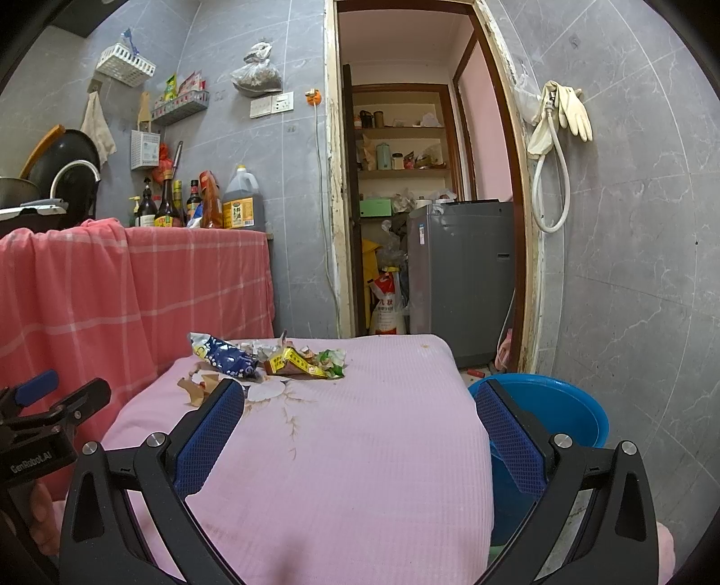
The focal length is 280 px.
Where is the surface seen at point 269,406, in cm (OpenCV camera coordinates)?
(-9.5, 11.4, 27.5)

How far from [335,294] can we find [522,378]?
0.641m

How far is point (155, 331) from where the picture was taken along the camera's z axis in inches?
14.92

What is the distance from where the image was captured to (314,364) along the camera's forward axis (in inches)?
14.56

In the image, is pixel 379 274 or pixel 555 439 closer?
pixel 555 439

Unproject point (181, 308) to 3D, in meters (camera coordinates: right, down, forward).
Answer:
(-0.331, 0.013, 0.443)

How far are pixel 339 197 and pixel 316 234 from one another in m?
0.145

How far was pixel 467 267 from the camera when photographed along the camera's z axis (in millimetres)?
1237

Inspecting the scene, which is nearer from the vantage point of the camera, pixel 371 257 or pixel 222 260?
pixel 222 260

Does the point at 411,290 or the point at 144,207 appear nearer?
the point at 144,207

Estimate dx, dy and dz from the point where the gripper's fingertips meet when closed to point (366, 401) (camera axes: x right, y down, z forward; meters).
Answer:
(0.008, 0.072, 0.155)

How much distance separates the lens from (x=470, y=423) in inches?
9.20

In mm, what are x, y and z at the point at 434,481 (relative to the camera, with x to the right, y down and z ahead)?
(59, 138, 172)

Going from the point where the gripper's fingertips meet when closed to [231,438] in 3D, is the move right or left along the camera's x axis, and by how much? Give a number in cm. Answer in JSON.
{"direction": "left", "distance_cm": 12.2}

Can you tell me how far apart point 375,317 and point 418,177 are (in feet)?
3.908

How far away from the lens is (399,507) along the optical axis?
15.1 centimetres

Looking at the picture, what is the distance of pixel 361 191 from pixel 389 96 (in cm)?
92.1

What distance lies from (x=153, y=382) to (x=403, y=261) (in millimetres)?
1692

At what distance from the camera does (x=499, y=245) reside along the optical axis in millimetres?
1213

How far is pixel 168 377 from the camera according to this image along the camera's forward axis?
34.3cm

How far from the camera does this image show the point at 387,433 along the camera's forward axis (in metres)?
0.233

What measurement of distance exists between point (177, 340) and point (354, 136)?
1737mm

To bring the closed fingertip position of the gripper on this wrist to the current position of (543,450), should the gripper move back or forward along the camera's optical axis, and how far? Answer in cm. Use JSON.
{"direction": "back", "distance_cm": 7.1}

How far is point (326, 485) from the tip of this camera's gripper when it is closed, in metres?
0.115

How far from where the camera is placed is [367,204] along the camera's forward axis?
193.0 centimetres

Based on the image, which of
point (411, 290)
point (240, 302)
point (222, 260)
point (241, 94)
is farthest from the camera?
point (411, 290)

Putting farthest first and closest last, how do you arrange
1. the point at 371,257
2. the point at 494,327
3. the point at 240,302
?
the point at 371,257, the point at 494,327, the point at 240,302
